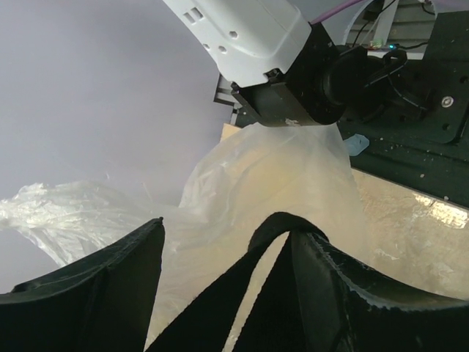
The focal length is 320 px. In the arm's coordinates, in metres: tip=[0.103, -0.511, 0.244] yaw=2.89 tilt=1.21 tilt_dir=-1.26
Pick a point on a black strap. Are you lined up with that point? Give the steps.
Black strap: pixel (280, 336)
Spot straight below the gripper: (442, 218)
Gap right in the image: about 0.024 m (as if seen from straight overhead; perspective puts the point's pixel left of the landing spot)
Gap up in the image: about -0.044 m
Image right, in the arm's axes = (cos(yaw), sin(yaw)) = (cos(2.89), sin(2.89)) = (-0.969, 0.249)
Image up, in the arm's axes = (-sin(yaw), cos(yaw)) = (-0.249, -0.969)
Move = gap right * image right + gap up * image up = 0.024 * (-0.969, 0.249) + (-0.044) * (-0.249, -0.969) = (-0.012, 0.049) m
Target = tip + move = (0.103, -0.511) + (-0.012, 0.049) = (0.091, -0.462) m
Length of the move = sqrt((-0.012)^2 + 0.049^2) = 0.050 m
Lined up (within 0.02 m)? 0.050 >= 0.02, so no
